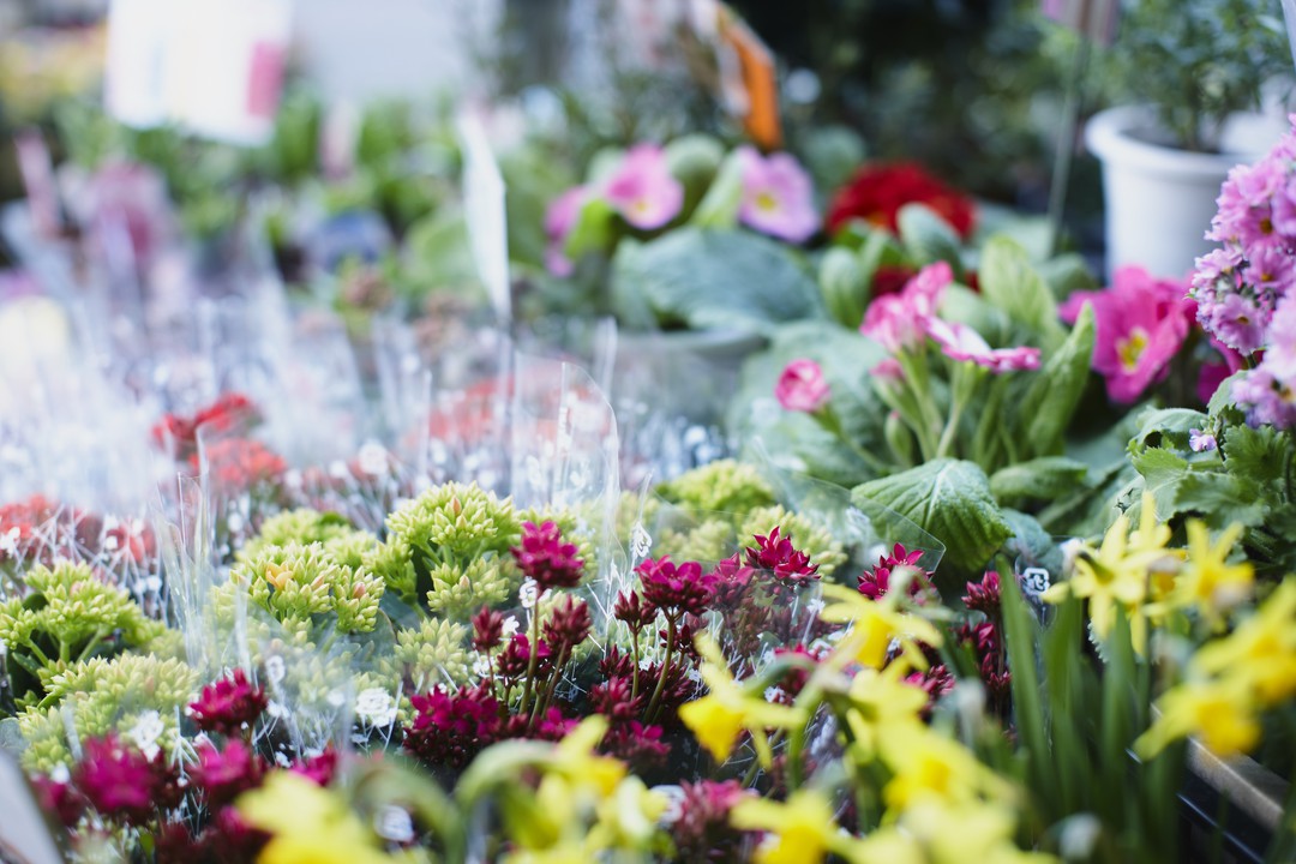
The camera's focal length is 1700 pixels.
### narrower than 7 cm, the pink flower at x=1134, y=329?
yes

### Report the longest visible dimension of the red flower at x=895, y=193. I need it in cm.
Around 7.1 cm long.

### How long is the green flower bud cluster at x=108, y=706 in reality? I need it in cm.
Estimated 5.8 cm.

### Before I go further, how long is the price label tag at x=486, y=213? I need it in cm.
I make the price label tag at x=486, y=213 about 9.3 cm.

